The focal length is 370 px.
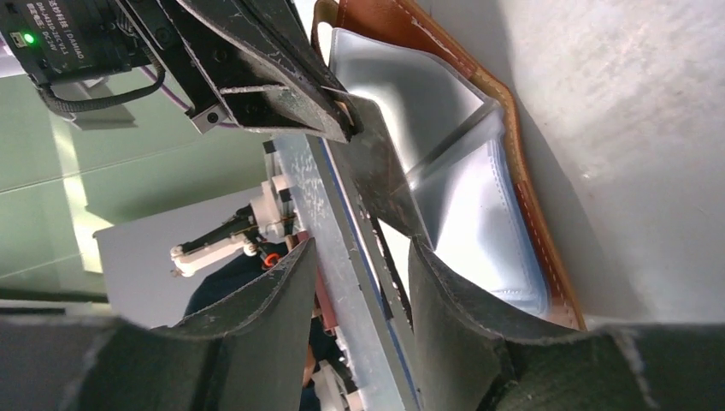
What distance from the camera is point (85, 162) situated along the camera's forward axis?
145.8cm

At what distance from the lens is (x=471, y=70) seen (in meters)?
0.136

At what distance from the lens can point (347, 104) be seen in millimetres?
154

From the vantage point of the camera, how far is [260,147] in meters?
1.814

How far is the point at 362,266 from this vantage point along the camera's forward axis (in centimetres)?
38.3

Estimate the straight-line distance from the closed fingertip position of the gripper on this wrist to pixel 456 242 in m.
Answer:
0.064

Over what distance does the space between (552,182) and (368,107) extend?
7.1 cm

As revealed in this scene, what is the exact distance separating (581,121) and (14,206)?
210.6 cm

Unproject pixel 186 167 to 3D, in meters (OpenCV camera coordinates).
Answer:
(-0.845, -0.181, 1.735)

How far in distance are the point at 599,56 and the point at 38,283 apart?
117.64 inches

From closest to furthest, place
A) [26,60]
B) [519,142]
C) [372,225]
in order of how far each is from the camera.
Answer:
[519,142] → [26,60] → [372,225]

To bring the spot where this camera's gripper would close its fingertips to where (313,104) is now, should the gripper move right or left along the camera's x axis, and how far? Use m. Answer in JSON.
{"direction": "left", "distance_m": 0.020}

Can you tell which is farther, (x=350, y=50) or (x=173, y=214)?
(x=173, y=214)

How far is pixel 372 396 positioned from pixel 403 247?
1.368 ft

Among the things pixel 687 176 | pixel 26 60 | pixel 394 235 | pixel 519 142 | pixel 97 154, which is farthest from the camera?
pixel 97 154

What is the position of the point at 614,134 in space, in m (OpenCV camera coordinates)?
(0.064, -0.018, 0.094)

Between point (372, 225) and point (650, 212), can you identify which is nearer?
point (650, 212)

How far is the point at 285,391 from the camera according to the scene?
0.293 ft

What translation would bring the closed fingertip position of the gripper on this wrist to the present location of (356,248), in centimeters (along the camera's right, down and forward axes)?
(-0.8, 2.7, 23.2)

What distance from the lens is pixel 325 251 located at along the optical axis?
59.1 cm

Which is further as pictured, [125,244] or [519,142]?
[125,244]

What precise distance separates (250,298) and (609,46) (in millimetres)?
105

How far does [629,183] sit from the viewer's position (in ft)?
0.308

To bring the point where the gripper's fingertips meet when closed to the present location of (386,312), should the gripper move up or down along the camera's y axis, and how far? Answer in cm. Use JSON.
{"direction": "down", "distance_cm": 8.5}

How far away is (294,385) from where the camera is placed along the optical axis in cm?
9.9

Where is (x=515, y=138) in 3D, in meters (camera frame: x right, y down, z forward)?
(0.051, -0.023, 0.124)

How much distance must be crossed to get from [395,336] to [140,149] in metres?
1.554
